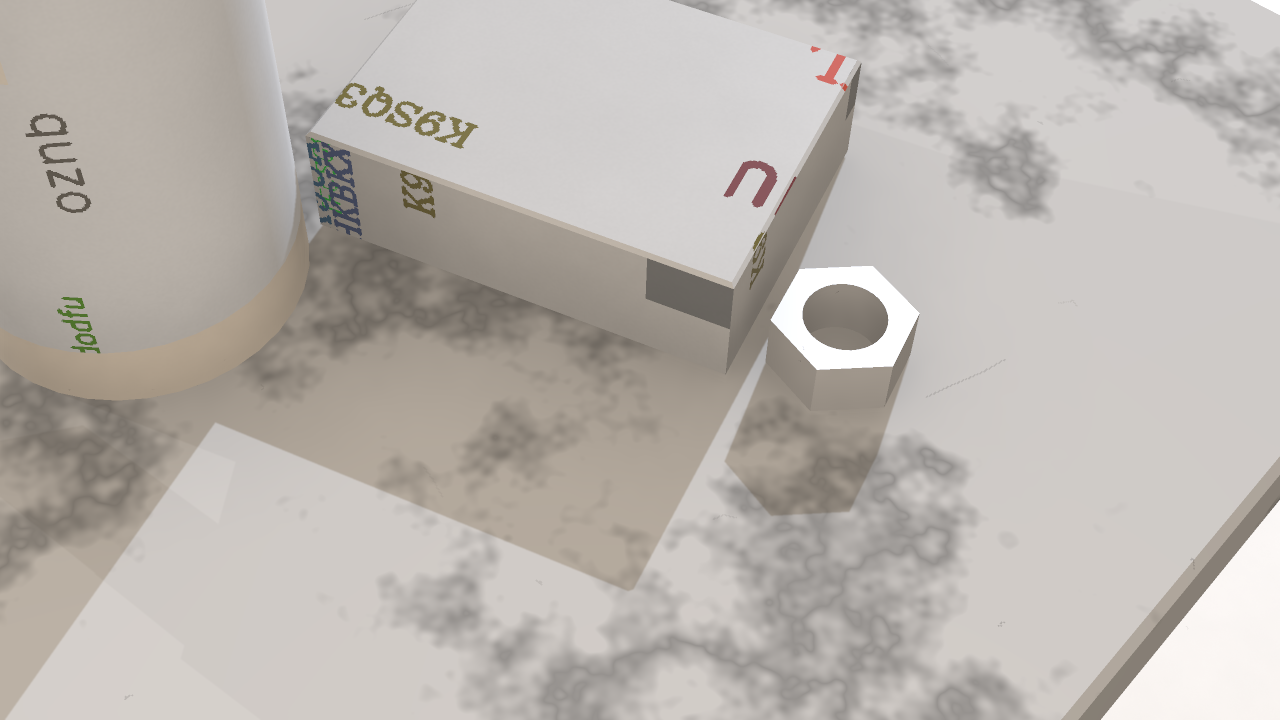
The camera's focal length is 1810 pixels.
Q1. Answer this for the image: point (x=1099, y=539) closer to the camera than point (x=929, y=109)? Yes or no?
A1. yes

Q2. Let me know the depth of the nut seen at (x=851, y=310).
A2. 36.6 centimeters

Q3. In this image, is the box seen at (x=591, y=158) over 58 centimeters away from the camera? Yes or no?
A3. no

Q4. What distance is there between the nut seen at (x=851, y=310) and the box seen at (x=591, y=158)?
A4. 6.1 centimeters

Q5. Point (x=732, y=157) from point (x=1099, y=539), distance?
A5. 10.3 centimeters

Q6. distance from camera to point (x=732, y=157)?
A6. 36.1 centimeters

